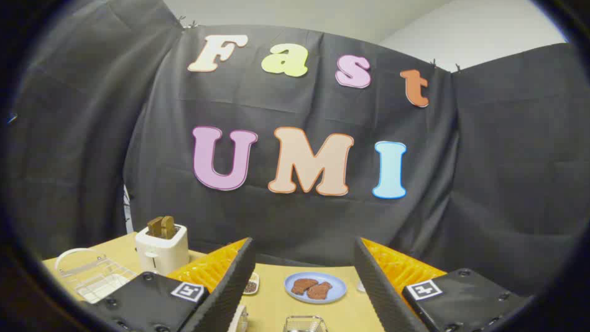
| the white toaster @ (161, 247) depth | 417 mm |
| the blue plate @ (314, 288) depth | 547 mm |
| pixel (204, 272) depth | 84 mm |
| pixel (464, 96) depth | 862 mm |
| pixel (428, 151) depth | 927 mm |
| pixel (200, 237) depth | 863 mm |
